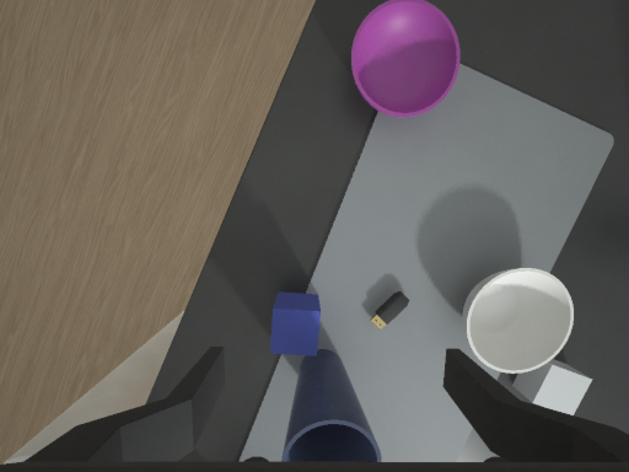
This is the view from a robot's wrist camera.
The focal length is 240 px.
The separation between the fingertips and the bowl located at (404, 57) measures 25.8 centimeters.
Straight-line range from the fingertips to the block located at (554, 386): 29.8 centimeters.
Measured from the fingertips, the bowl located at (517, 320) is 26.3 centimeters away.
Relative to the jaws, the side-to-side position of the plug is 6.9 centimeters right.
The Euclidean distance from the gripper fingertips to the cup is 10.5 centimeters.
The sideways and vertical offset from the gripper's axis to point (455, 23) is 12.4 centimeters right and 22.7 centimeters up.
